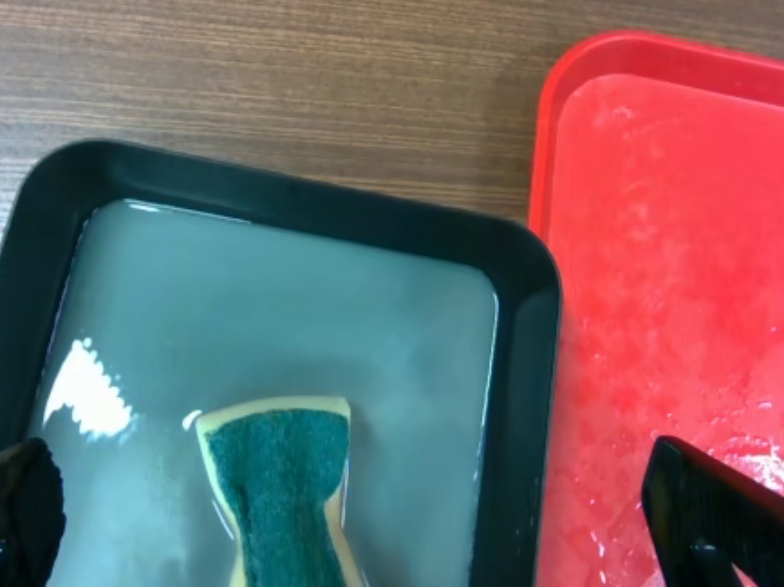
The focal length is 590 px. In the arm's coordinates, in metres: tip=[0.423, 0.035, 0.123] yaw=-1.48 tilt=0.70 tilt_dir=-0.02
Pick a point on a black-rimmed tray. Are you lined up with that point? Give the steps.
Black-rimmed tray: at (264, 228)
Where the gripper would land if lowered vertically: (321, 436)
Offset right in the image ≈ -0.024 m
Offset up in the image ≈ 0.080 m
Image right, in the arm's axes = (cos(yaw), sin(yaw)) = (cos(-1.48), sin(-1.48)) = (0.091, -0.996)
Image up, in the arm's axes = (-sin(yaw), cos(yaw)) = (0.996, 0.091)
Move = offset right × image right + offset up × image up = -0.024 × (0.091, -0.996) + 0.080 × (0.996, 0.091) = (0.077, 0.031) m
Goal = tip + move = (0.423, 0.035) + (0.077, 0.031) = (0.500, 0.066) m
Length of the move = √(0.077² + 0.031²) = 0.083 m
Lined up (within 0.02 m)? 0.083 ≥ 0.02, so no
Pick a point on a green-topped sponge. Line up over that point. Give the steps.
Green-topped sponge: at (284, 486)
Where the gripper would land if lowered vertically: (321, 436)
Offset right in the image ≈ -0.012 m
Offset up in the image ≈ -0.016 m
Image right, in the arm's axes = (cos(yaw), sin(yaw)) = (cos(-1.48), sin(-1.48)) = (0.091, -0.996)
Image up, in the arm's axes = (-sin(yaw), cos(yaw)) = (0.996, 0.091)
Move = offset right × image right + offset up × image up = -0.012 × (0.091, -0.996) + (-0.016) × (0.996, 0.091) = (-0.017, 0.010) m
Goal = tip + move = (0.423, 0.035) + (-0.017, 0.010) = (0.406, 0.045) m
Length of the move = √((-0.017)² + 0.010²) = 0.01972 m
Lined up before moving (within 0.02 m)? 0.01972 < 0.02, so yes
